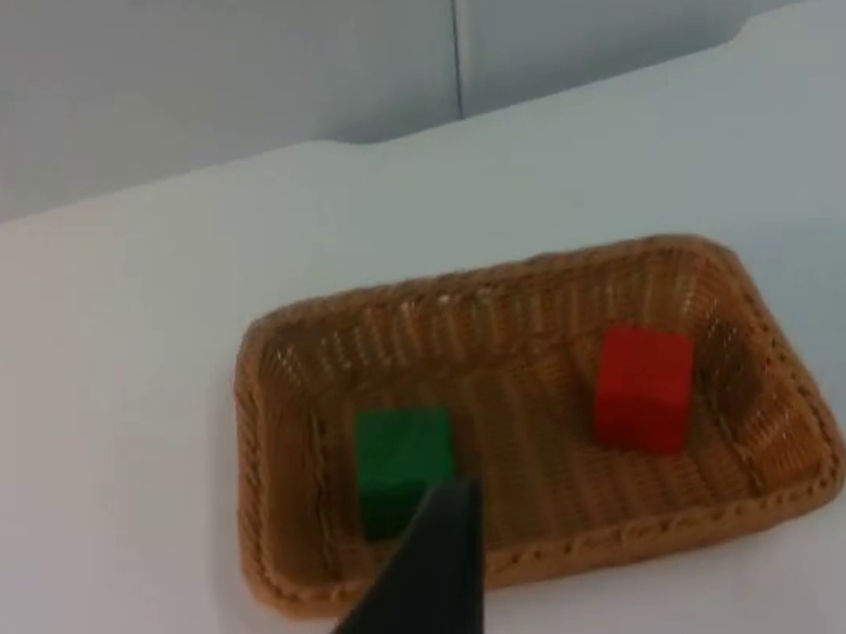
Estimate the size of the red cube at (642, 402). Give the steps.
Real size ≈ 6.6 cm
Endpoints: (636, 449), (652, 331)
Size in the image = sqrt((652 - 636)^2 + (449 - 331)^2) = 119 px
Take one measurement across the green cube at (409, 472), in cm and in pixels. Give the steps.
Real size ≈ 4.7 cm
Endpoints: (358, 476), (454, 470)
Size in the image = sqrt((454 - 358)^2 + (476 - 470)^2) = 96 px
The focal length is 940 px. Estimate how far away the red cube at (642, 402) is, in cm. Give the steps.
Distance = focal length * real size / size in the image = 940 * 6.6 / 119 = 52.1 cm
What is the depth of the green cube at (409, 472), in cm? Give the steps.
Distance = focal length * real size / size in the image = 940 * 4.7 / 96 = 46.0 cm
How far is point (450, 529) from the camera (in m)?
0.099
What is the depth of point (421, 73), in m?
0.774
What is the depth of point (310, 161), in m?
0.748
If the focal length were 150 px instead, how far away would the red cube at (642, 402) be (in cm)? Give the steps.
Distance = focal length * real size / size in the image = 150 * 6.6 / 119 = 8.3 cm
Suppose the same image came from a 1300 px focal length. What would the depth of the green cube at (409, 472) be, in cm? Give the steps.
Distance = focal length * real size / size in the image = 1300 * 4.7 / 96 = 63.6 cm
